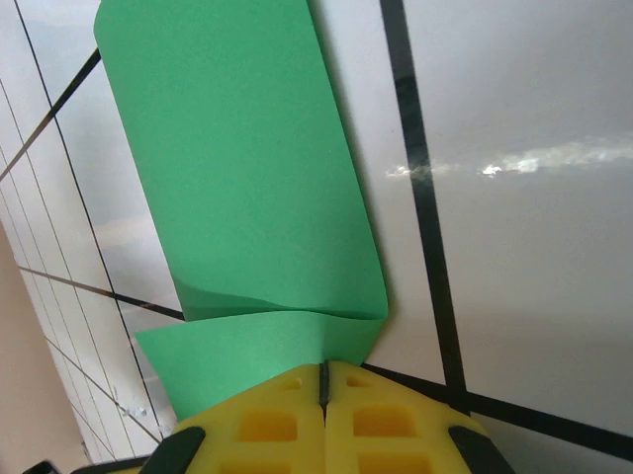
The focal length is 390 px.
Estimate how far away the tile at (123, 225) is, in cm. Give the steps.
Real size ≈ 9.4 cm
Edges: (79, 88), (147, 300)
Size in the image = √((147 - 79)² + (300 - 88)²) = 223 px
Distance = focal length × real size / size in the image = 390 × 9.4 / 223 = 16.4 cm
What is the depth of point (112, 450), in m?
0.400
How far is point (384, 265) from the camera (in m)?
0.074
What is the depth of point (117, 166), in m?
0.155
